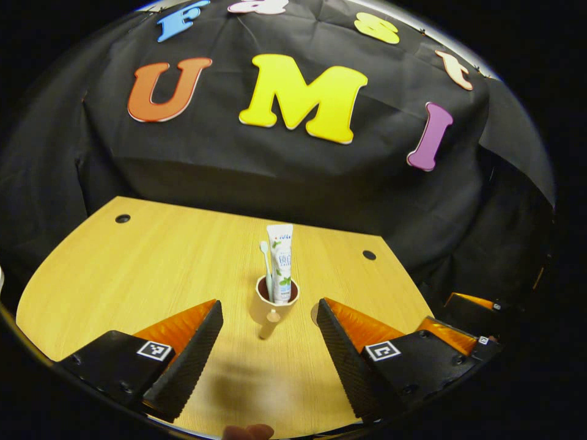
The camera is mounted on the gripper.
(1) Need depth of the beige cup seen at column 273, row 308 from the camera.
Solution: Approx. 27.3 centimeters.
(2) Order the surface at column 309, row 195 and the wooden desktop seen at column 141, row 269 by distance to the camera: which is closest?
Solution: The wooden desktop seen at column 141, row 269.
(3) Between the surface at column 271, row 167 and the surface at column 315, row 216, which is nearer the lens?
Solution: The surface at column 271, row 167.
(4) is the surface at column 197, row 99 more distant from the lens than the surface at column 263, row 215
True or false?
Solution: False.
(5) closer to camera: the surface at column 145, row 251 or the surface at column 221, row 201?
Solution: The surface at column 145, row 251.
